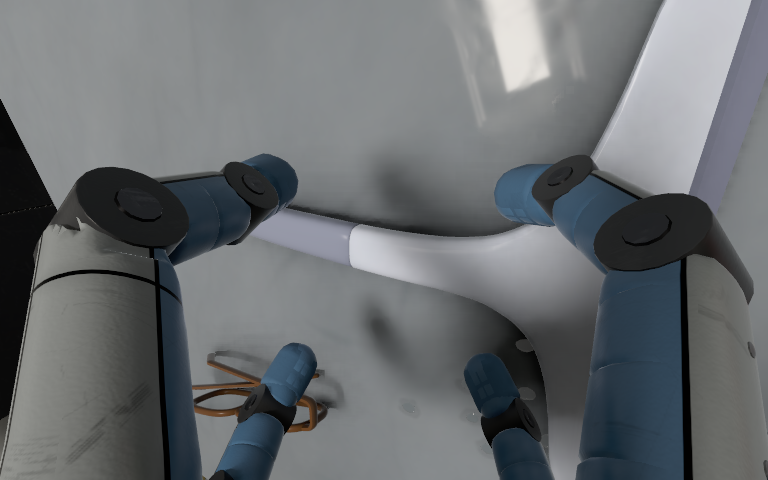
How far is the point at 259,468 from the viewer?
120 mm

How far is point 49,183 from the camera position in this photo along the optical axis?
334 millimetres

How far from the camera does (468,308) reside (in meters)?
0.189

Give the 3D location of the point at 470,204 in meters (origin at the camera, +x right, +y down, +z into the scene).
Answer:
(0.041, -0.017, 0.171)

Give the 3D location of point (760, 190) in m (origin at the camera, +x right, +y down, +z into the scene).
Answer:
(0.132, -0.017, 0.126)

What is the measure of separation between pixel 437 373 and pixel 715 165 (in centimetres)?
15.9

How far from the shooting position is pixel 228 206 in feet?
0.266

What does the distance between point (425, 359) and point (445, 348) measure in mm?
16

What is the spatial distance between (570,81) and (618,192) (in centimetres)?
8.8

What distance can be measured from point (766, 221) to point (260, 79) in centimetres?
23.2

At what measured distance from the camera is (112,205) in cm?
5.8

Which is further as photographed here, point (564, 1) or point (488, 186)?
point (488, 186)

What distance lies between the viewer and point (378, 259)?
6.53 inches

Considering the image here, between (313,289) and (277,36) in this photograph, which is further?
(313,289)

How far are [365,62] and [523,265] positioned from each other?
0.118m

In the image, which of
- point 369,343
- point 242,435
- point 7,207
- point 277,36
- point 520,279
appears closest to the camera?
point 242,435

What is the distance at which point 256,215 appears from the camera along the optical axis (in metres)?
0.092

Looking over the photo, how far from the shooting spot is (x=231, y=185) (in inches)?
3.41

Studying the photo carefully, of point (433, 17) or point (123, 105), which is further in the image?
point (123, 105)

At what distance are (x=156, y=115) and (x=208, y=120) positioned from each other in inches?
1.94

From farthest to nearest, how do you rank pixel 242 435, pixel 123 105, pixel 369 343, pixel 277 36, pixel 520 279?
1. pixel 123 105
2. pixel 369 343
3. pixel 277 36
4. pixel 520 279
5. pixel 242 435

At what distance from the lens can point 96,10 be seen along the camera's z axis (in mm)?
237

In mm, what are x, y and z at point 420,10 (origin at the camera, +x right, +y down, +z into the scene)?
(16, -98, 154)
